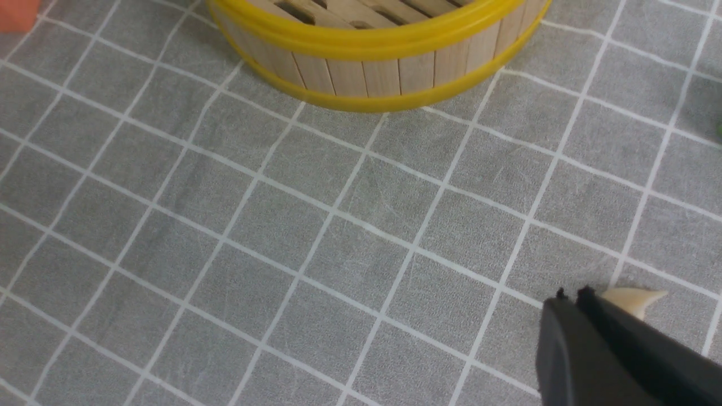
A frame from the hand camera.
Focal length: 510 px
larger camera distance the point at column 650, row 259 or the point at column 360, row 111 = point at column 360, row 111
the point at column 293, row 172 depth estimate (centimetres) = 29.9
camera-to-point at column 286, row 220 distance (centimetres) = 29.1
camera-to-point at column 48, row 179 distance (centimetres) = 31.7
viewer distance to the point at column 529, row 254 (centimetres) = 27.0
camera-to-point at column 156, row 49 distance (centimetres) = 33.7
measured distance the point at column 286, row 220 to the point at column 650, row 259 (centimetres) = 19.3
